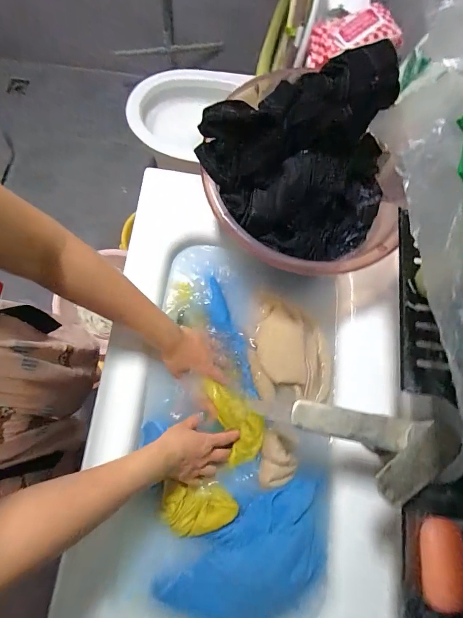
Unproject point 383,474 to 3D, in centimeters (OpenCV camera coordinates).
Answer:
(15.3, 16.7, 35.5)

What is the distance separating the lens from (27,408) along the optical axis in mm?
493

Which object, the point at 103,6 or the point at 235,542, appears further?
the point at 103,6

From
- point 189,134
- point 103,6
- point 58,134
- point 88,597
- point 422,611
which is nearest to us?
point 422,611

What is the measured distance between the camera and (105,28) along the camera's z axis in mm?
1464

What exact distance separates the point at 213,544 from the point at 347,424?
11.10 inches

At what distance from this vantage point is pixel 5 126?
61.25 inches

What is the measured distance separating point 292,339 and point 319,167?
0.277 metres

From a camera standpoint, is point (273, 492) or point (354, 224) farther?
point (354, 224)

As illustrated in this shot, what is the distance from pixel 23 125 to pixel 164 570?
6.095 feet

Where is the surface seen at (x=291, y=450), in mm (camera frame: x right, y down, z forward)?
(93, 221, 547)

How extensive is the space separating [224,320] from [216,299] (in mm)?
39

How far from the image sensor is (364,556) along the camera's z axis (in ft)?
1.645

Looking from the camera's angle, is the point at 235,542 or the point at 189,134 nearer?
the point at 235,542

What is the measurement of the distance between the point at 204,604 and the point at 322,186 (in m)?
0.632

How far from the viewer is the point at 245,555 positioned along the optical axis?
507 mm

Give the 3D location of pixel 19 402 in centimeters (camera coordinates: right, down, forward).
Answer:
(-29.0, 12.8, 47.3)

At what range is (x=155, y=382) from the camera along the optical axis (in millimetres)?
568

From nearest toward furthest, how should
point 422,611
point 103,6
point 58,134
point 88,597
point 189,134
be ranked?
point 422,611 → point 88,597 → point 189,134 → point 103,6 → point 58,134

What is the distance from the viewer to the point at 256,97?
0.541m

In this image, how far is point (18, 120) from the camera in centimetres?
158.7

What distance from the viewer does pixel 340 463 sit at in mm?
540

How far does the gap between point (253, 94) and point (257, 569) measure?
710 mm
